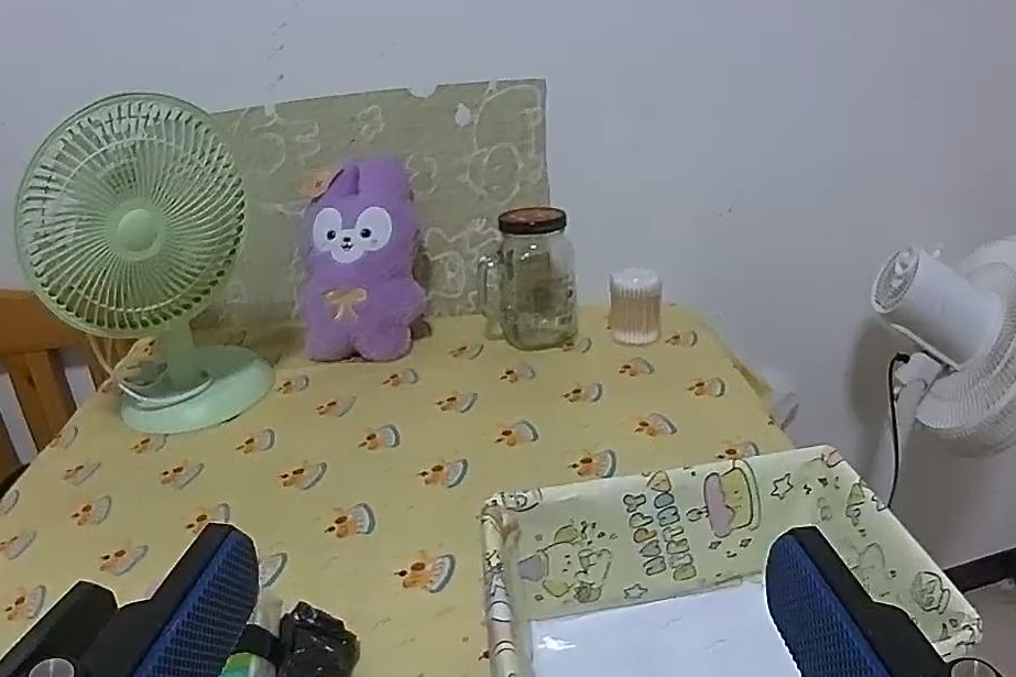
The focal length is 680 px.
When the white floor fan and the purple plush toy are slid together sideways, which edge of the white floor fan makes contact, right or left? left
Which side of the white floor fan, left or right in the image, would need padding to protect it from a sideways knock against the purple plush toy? left
